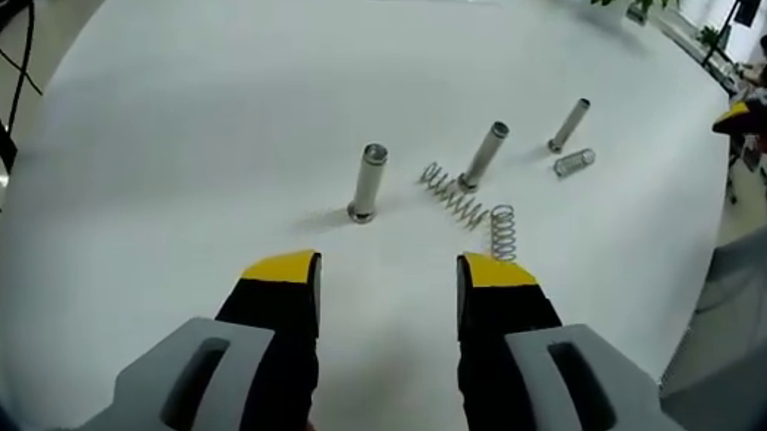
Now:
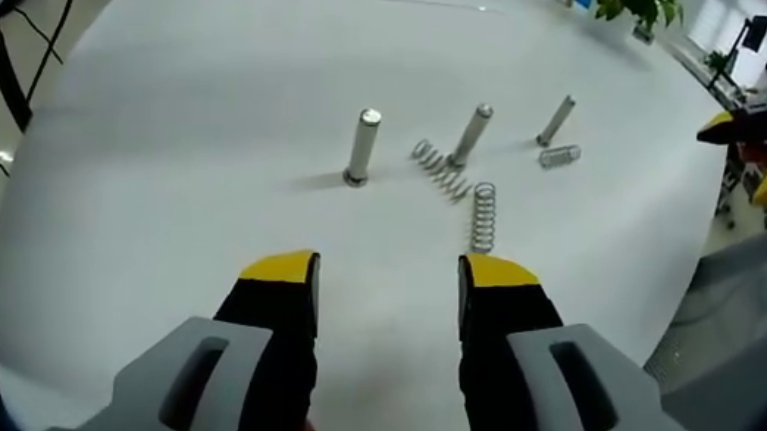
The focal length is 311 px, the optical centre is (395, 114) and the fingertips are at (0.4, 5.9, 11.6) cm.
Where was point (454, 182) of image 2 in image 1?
[469, 206]
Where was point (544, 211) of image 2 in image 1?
[563, 226]
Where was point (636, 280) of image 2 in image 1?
[654, 284]
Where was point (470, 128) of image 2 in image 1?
[484, 148]
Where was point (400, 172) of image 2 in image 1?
[409, 201]
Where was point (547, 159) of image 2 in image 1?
[562, 167]
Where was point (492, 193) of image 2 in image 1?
[511, 215]
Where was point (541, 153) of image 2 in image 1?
[555, 161]
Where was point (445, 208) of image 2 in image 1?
[461, 235]
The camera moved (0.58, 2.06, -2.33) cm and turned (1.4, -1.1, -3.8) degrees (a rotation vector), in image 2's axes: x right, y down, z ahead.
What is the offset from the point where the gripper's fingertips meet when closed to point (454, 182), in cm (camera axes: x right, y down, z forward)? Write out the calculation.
In image 1: (469, 206)
Lens distortion: small
Without the rotation = (469, 206) rotated by (-1.4, 1.1, 3.8) degrees = (469, 220)
Parallax in y = 220 − 182 = 38 px
Pixels from centre = 220 − 114 = 106 px
Depth = (focal length × move down − pixels from centre × move ahead) / parallax = (311 × 2.06 − 106 × (-2.33)) / 38 = (640.66 − (-246.98)) / 38 = 887.64 / 38 = 23.4 cm
Right of the camera ≈ 4.6 cm
Down from the camera ≈ 5.2 cm
Offset = (right, down, depth) − fingertips = (4.6, 5.2, 23.4) − (0.4, 5.9, 11.6) = (4.2, -0.7, 11.8) cm
Between the fingers? no
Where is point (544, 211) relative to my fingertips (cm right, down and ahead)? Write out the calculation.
In image 1: (563, 226)
Lens distortion: too large to triangulate
Depth by eye ≈ 22.5 cm
Right of the camera ≈ 12.1 cm
Down from the camera ≈ 7.9 cm
Offset = (right, down, depth) − fingertips = (12.1, 7.9, 22.5) − (0.4, 5.9, 11.6) = (11.7, 2.0, 10.9) cm
Between the fingers? no
